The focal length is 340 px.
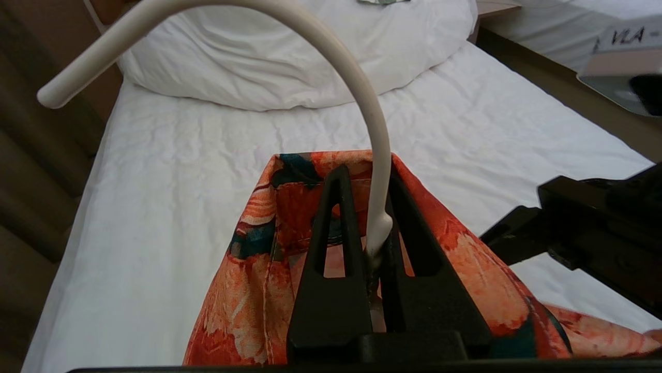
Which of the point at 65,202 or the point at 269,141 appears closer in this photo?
the point at 269,141

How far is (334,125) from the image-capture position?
861 mm

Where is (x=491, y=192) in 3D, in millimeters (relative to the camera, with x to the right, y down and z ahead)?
(303, 0, 638)

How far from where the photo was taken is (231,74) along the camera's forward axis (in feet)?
3.029

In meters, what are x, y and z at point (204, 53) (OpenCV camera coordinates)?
(-0.352, -0.385, 0.930)

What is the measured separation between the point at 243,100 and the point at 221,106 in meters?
0.092

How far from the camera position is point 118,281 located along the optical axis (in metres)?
0.577

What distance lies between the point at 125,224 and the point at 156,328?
25.7cm

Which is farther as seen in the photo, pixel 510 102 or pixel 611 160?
pixel 510 102

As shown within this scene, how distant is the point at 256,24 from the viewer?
2.747 feet

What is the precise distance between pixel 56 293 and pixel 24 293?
25.45 inches

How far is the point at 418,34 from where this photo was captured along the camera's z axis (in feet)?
3.002

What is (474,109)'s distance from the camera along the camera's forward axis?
83.6 cm

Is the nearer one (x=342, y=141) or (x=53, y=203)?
(x=342, y=141)

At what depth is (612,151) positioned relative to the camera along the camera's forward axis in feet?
2.255

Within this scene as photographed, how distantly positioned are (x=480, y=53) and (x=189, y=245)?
3.325 feet

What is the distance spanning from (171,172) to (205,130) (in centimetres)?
17.0

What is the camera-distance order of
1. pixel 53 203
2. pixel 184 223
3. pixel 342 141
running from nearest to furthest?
pixel 184 223, pixel 342 141, pixel 53 203

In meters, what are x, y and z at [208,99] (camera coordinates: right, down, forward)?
(-0.359, -0.270, 0.978)

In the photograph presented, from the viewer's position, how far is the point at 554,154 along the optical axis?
0.694 metres

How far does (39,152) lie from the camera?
55.51 inches

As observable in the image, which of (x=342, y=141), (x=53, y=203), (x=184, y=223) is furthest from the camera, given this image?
(x=53, y=203)

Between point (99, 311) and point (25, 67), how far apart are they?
63.28 inches
